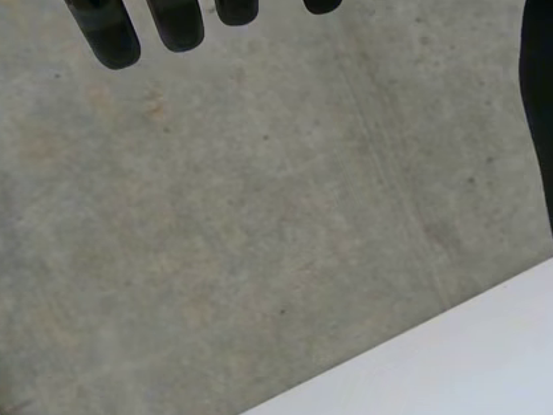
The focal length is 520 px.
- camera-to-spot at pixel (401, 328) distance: 0.708 m
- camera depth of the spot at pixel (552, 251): 0.713 m
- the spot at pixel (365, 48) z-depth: 0.668 m
